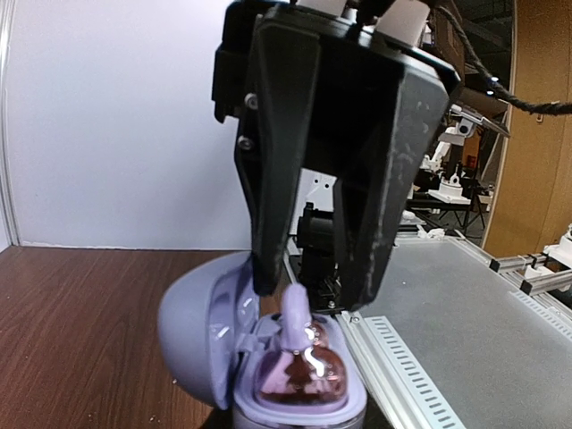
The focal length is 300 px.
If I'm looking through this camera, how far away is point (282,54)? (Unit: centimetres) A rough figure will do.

That's 8 centimetres.

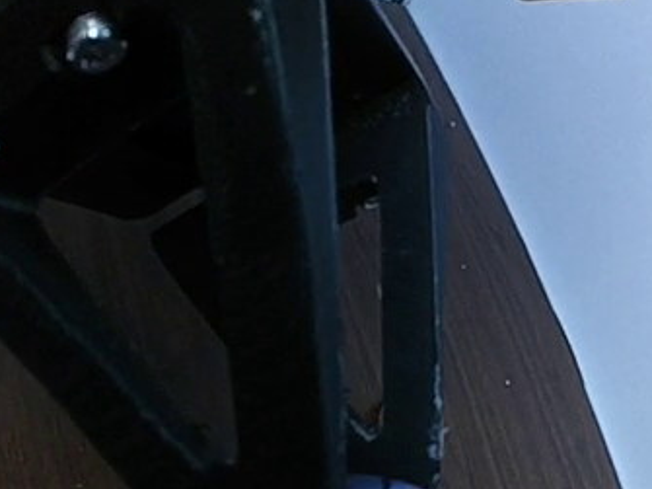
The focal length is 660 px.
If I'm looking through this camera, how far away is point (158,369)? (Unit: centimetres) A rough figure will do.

That's 35 centimetres.

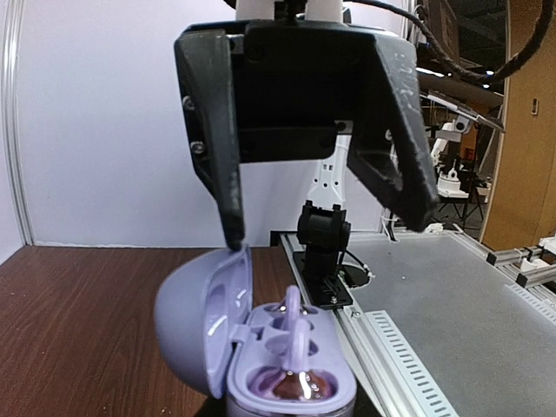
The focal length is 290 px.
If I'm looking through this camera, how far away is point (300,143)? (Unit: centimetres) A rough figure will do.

That's 14 centimetres.

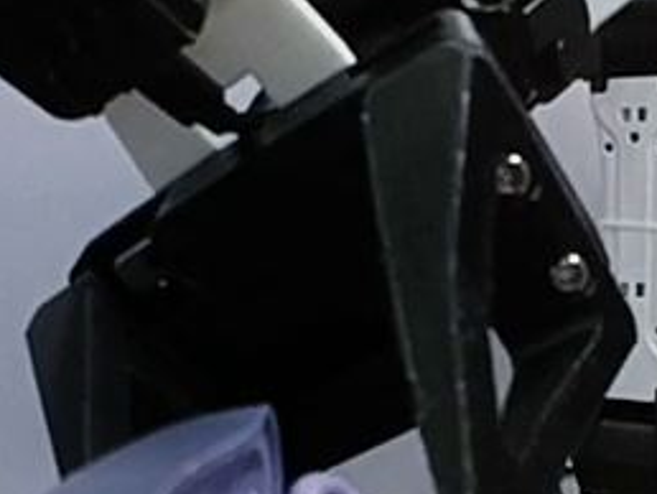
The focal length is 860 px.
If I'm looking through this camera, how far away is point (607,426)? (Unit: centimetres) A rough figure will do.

That's 49 centimetres.

